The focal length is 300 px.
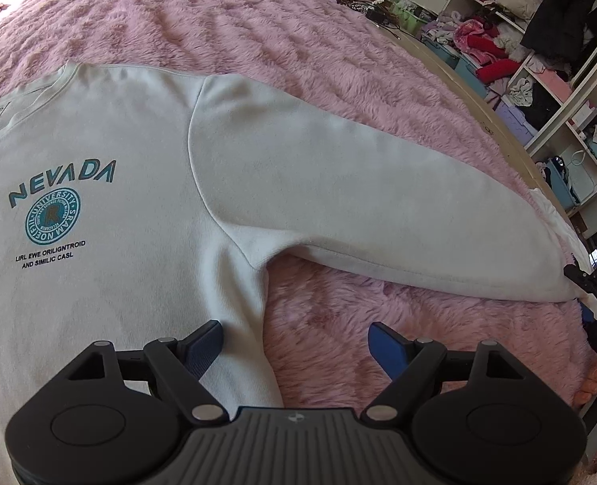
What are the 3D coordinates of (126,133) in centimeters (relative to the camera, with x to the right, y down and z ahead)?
(-13.7, -8.9, 19.8)

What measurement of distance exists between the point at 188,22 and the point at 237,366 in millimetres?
471

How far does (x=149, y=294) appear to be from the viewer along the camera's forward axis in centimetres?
14.9

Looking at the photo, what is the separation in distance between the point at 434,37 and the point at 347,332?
2.216 m

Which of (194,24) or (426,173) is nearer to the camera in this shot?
(426,173)

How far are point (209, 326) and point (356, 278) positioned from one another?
102mm

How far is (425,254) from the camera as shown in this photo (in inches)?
8.35

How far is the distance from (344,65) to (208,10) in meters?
0.293

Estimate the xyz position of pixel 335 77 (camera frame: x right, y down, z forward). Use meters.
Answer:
(0.047, -0.211, 0.336)

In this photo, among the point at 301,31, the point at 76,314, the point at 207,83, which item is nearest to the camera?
the point at 76,314

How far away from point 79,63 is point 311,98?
0.272 meters

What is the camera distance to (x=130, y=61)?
255mm

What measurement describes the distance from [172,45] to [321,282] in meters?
0.331

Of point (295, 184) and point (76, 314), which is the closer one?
point (76, 314)

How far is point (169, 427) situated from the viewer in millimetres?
50

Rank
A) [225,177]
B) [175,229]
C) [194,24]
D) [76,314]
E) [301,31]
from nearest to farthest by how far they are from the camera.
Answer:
[76,314], [175,229], [225,177], [194,24], [301,31]

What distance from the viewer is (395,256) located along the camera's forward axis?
0.204m

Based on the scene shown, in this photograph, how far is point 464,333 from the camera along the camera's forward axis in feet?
0.608

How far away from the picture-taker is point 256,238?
0.551 feet

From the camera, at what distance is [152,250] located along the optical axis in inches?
6.37

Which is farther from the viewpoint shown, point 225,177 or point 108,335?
point 225,177

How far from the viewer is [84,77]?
21.8 cm

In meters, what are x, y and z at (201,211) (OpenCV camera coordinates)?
(-0.062, -0.020, 0.183)
